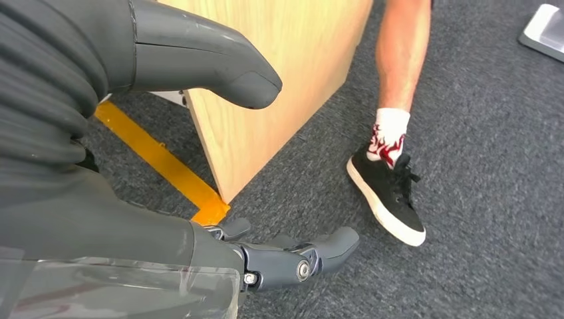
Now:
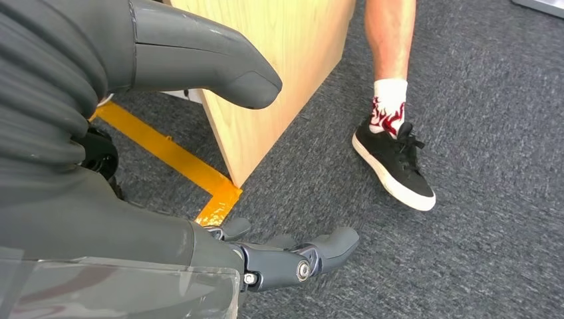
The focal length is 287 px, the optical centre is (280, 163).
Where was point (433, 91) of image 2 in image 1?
[433, 124]
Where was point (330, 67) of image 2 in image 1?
[332, 89]
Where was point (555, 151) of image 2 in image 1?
[548, 199]
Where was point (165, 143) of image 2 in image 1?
[158, 150]
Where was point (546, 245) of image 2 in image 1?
[530, 295]
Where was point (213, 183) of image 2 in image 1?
[201, 196]
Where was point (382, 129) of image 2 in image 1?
[379, 157]
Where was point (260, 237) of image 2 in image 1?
hidden
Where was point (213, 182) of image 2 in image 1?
[202, 195]
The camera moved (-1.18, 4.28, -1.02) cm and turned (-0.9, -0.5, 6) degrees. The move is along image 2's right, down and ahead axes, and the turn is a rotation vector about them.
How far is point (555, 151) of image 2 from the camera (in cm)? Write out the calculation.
Same point in image 1: (548, 199)
Lens distortion: small
Without the rotation = (548, 199) rotated by (0.9, 0.5, -6) degrees = (555, 166)
Parallax in y = 166 - 151 = 15 px
Pixels from centre = 166 - 163 = 3 px
Depth = (focal length * move down - pixels from centre * move ahead) / parallax = (287 * 4.28 - 3 * (-1.02)) / 15 = (1228.36 - (-3.06)) / 15 = 1231.42 / 15 = 82.1 cm
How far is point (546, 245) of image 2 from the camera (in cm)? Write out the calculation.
Same point in image 1: (530, 295)
Lens distortion: small
Without the rotation = (530, 295) rotated by (0.9, 0.5, -6) degrees = (545, 264)
Parallax in y = 264 - 245 = 19 px
Pixels from centre = 264 - 163 = 101 px
Depth = (focal length * move down - pixels from centre * move ahead) / parallax = (287 * 4.28 - 101 * (-1.02)) / 19 = (1228.36 - (-103.02)) / 19 = 1331.38 / 19 = 70.1 cm
